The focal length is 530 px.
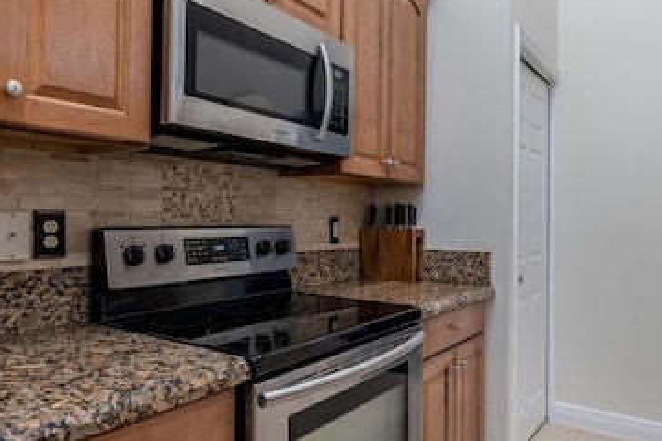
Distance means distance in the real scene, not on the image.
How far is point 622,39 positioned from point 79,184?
2.75 m

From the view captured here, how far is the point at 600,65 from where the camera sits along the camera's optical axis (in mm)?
2836

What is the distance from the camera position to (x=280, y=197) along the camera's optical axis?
2.04 metres

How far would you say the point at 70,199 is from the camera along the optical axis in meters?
1.38

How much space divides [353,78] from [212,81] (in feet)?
2.32

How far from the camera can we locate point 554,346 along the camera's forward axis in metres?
2.95

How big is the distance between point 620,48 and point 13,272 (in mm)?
2938

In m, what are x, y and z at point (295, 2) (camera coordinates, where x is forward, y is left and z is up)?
(1.69, 0.11, 0.69)

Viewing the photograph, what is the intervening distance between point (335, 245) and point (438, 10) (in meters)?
1.19

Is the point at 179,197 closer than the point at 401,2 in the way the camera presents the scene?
Yes

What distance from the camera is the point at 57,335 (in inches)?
48.8

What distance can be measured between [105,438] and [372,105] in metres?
1.54

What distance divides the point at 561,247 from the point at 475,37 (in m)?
1.32

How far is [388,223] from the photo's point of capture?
2439mm

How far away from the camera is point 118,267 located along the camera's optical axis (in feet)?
4.58

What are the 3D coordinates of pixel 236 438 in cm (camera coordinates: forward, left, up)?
(105, 18, -43)

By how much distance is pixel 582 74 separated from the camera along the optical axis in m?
2.89

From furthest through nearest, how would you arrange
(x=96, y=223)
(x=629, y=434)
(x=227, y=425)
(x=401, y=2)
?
(x=629, y=434) > (x=401, y=2) > (x=96, y=223) > (x=227, y=425)

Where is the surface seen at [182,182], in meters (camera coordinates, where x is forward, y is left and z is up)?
(1.67, 0.46, 0.12)

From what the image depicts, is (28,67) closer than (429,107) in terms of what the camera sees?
Yes

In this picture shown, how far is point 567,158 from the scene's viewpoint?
9.58 feet

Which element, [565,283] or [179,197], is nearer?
[179,197]

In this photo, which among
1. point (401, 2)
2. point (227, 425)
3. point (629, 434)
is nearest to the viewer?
point (227, 425)
